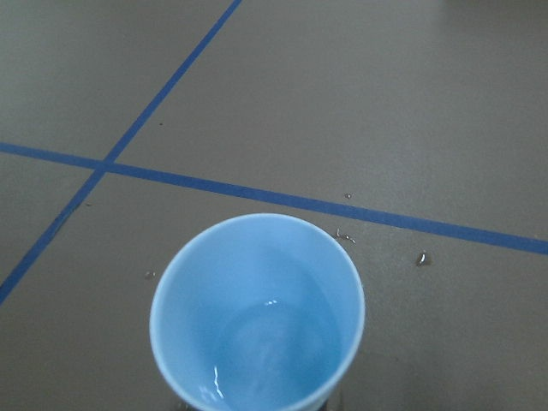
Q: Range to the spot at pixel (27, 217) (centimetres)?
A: About 28.5 cm.
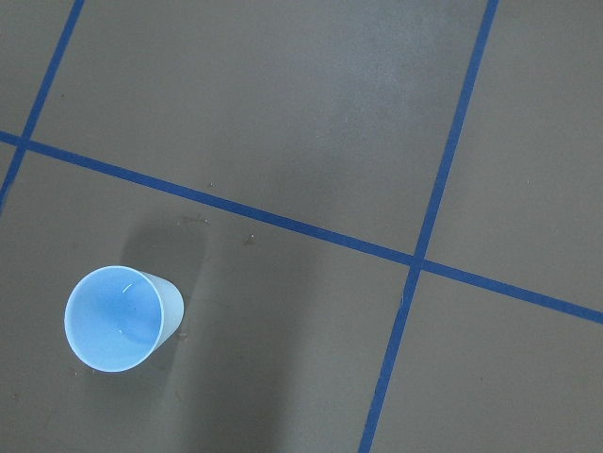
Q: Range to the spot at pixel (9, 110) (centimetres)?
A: About 42.9 cm.
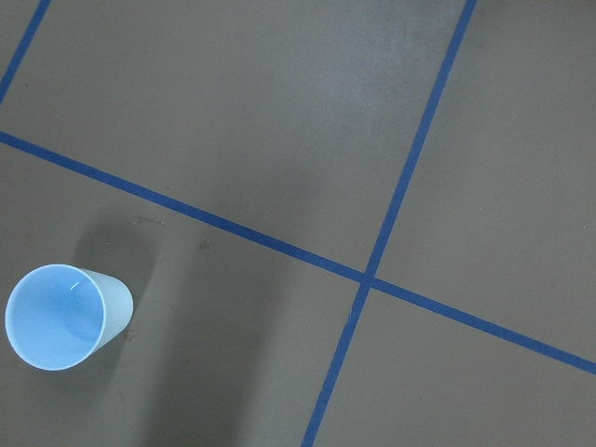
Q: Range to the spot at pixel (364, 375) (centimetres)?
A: About 39.3 cm.
